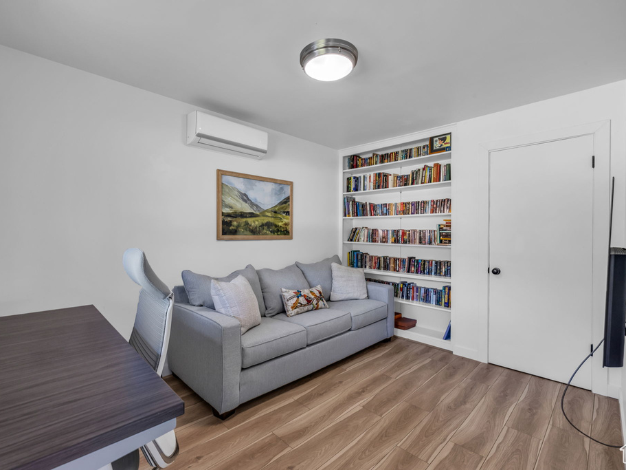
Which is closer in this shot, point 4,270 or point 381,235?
point 4,270

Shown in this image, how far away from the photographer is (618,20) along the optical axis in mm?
1813

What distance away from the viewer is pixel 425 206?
12.3 feet

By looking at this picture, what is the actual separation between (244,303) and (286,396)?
80 cm

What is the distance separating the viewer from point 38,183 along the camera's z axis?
81.4 inches

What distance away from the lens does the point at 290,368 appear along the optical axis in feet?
8.19

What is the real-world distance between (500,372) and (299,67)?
317 centimetres

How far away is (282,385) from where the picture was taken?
98.1 inches

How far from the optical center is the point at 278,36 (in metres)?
1.88

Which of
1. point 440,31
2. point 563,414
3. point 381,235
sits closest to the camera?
point 440,31

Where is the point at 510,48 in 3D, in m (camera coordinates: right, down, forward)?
(1.26, -1.19, 2.07)

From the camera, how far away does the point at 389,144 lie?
3962mm

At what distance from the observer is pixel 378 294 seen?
3643mm

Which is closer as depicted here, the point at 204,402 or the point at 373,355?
the point at 204,402

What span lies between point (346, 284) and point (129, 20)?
2989 mm

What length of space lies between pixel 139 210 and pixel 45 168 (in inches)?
26.0

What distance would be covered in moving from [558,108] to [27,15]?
3.88m

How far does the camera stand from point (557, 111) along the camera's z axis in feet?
9.23

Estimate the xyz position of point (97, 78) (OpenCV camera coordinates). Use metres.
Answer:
(-1.66, -1.20, 2.33)

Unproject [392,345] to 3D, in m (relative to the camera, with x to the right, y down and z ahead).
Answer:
(0.90, 1.25, 3.60)

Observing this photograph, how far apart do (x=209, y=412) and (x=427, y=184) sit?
3121mm

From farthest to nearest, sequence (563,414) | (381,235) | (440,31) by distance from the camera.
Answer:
(381,235) → (563,414) → (440,31)
